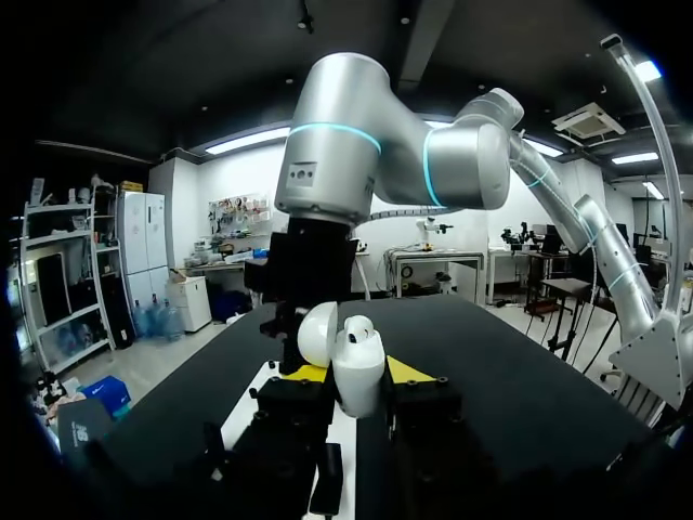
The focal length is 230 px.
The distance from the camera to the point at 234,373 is 0.3 meters.
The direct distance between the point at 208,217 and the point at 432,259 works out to 3.4 meters.
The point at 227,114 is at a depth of 2.3 meters.
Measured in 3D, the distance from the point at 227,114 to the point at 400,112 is 3.6 meters.
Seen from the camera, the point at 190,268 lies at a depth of 2.6 meters.
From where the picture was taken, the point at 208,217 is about 3.1 meters away.
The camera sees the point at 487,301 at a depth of 2.8 meters.
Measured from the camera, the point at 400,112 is 0.2 meters away.
